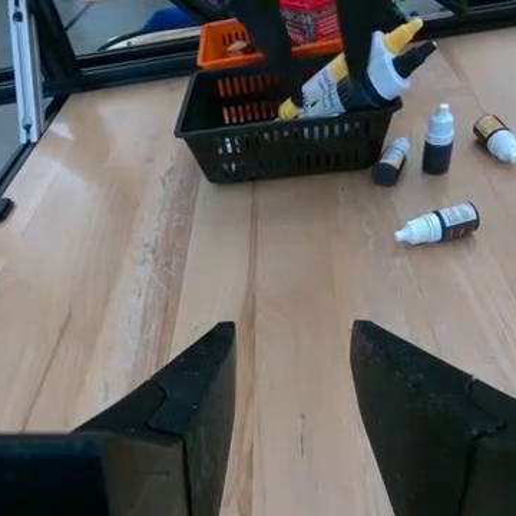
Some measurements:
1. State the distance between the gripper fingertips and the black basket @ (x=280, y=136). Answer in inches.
9.6
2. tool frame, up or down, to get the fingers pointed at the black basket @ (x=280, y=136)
up
